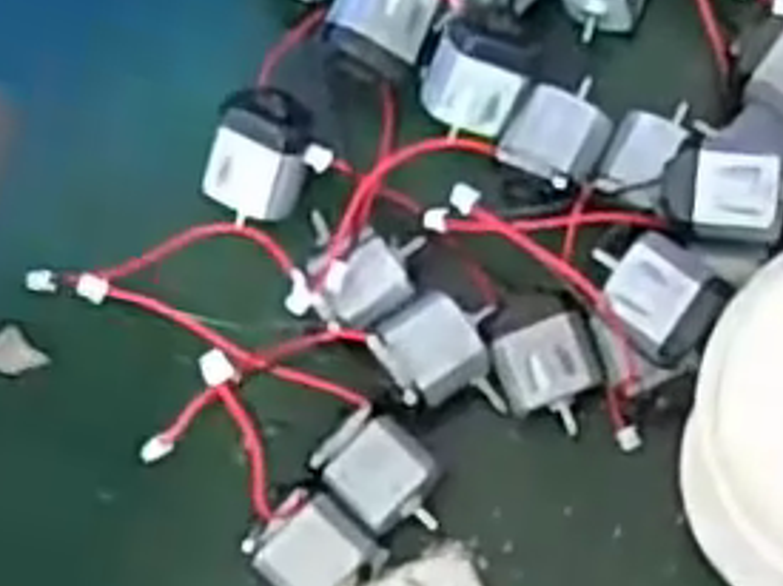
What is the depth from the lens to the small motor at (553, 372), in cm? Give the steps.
Edges: (569, 309), (569, 436)
Real span across the line of sight: about 2.5 cm
Span in pixels = 436 - 309 = 127 px
Focal length: about 1580 px
Depth = focal length * real span / span in pixels = 1580 * 2.5 / 127 = 31.1 cm
